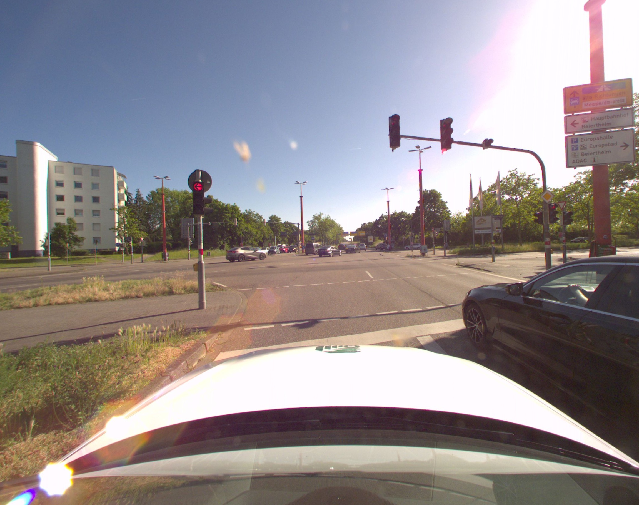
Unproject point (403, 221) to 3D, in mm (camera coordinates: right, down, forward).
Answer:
(22647, -8244, 70668)

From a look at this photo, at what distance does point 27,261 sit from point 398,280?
190 ft

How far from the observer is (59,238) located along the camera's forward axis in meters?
46.0

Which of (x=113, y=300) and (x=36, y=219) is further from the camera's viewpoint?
(x=36, y=219)

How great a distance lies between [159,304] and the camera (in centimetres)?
778

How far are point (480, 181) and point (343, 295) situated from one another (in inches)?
1414

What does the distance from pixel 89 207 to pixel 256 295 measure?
66848 mm

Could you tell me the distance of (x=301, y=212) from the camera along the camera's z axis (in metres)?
48.3

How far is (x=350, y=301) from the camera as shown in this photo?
7499 millimetres

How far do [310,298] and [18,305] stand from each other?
8.52 metres

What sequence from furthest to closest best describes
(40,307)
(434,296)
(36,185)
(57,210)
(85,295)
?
(57,210)
(36,185)
(85,295)
(40,307)
(434,296)

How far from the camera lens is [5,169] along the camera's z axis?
2051 inches

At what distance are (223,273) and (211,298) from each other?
26.6ft

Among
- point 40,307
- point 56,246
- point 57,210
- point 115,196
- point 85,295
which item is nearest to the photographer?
point 40,307

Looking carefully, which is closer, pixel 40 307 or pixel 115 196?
pixel 40 307

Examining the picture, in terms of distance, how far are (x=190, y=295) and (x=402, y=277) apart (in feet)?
28.2

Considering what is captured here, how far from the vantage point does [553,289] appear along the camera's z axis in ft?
9.09

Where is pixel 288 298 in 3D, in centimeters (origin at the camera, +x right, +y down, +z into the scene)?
(-87, 134, 802)

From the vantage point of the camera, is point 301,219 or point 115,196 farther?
point 115,196

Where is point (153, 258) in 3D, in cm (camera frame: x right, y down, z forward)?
(-2895, 96, 4911)

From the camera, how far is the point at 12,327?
6.09m

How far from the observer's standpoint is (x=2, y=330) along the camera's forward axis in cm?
590

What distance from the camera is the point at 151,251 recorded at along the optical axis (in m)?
59.5
